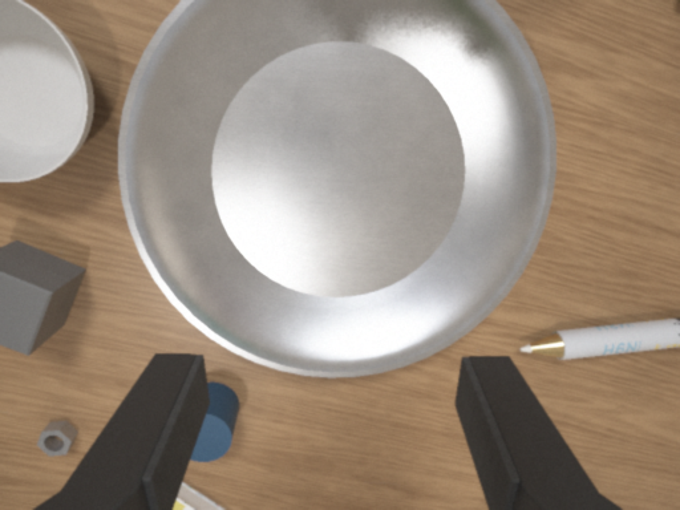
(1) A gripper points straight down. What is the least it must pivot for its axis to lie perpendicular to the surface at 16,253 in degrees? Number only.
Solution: 90
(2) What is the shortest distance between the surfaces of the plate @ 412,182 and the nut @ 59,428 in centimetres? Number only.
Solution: 13
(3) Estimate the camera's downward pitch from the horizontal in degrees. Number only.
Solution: 73
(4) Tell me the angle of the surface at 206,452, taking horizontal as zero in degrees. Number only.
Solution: 0
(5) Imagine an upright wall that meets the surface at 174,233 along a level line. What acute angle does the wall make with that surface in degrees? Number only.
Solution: 60
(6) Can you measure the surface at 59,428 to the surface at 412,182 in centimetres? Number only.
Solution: 28
